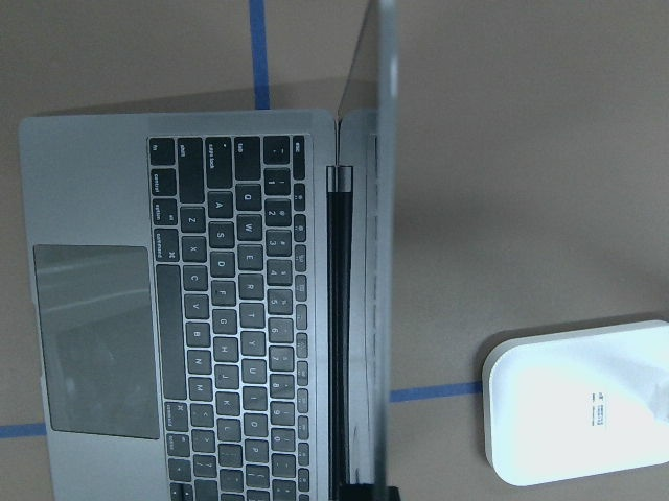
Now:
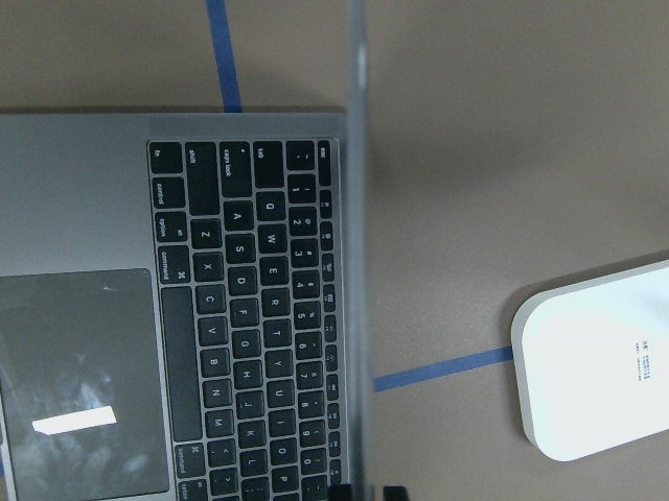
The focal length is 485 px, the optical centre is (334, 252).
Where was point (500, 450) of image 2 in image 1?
[463, 470]
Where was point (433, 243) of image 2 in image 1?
[421, 288]
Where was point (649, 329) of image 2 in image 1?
[608, 383]
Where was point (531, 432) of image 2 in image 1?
[491, 458]
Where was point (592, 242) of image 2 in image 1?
[565, 301]
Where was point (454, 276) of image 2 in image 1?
[437, 317]
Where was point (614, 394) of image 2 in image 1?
[569, 435]
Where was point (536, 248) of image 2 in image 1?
[513, 301]
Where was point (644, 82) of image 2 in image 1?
[628, 166]
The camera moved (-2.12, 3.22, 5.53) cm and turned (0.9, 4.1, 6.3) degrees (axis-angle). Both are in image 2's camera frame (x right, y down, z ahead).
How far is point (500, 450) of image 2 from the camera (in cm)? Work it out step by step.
Same point in image 1: (463, 470)
Lens distortion: small
Without the rotation = (463, 470) rotated by (-0.9, -4.1, -6.3) degrees = (450, 462)
Parallax in x = 450 - 500 = -50 px
Pixels from centre = 450 - 334 = 116 px
Depth = (focal length * move right - pixels from centre * move ahead) / parallax = (485 * (-2.12) - 116 * 5.53) / (-50) = (-1028.2 - 641.48) / (-50) = -1669.68 / (-50) = 33.4 cm
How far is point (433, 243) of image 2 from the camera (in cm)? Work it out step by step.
Same point in image 1: (421, 288)
Lens distortion: small
Without the rotation = (421, 288) rotated by (-0.9, -4.1, -6.3) degrees = (390, 287)
Parallax in y = 287 - 243 = 44 px
Pixels from centre = 287 - 252 = 35 px
Depth = (focal length * move down - pixels from centre * move ahead) / parallax = (485 * 3.22 - 35 * 5.53) / 44 = (1561.7 - 193.55) / 44 = 1368.15 / 44 = 31.1 cm
